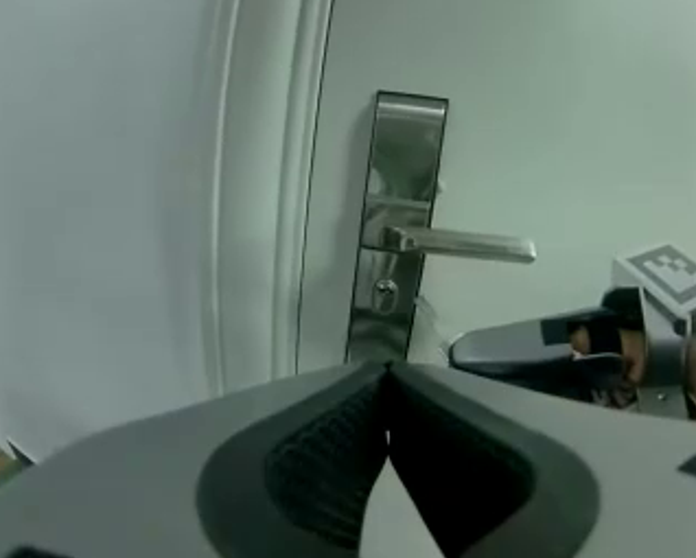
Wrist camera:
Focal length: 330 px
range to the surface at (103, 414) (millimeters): 601
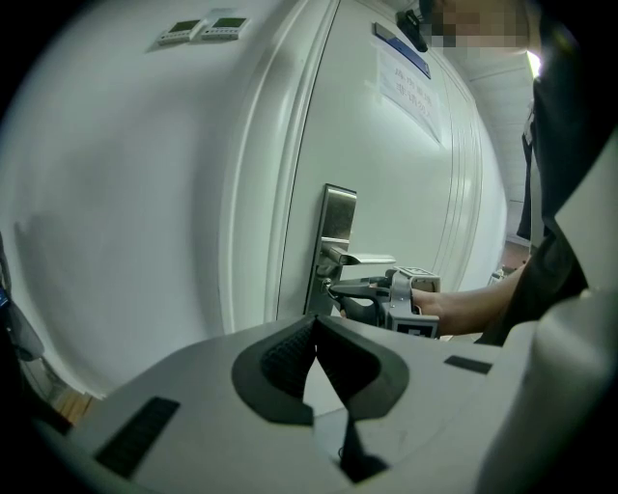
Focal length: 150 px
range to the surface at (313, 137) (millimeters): 235
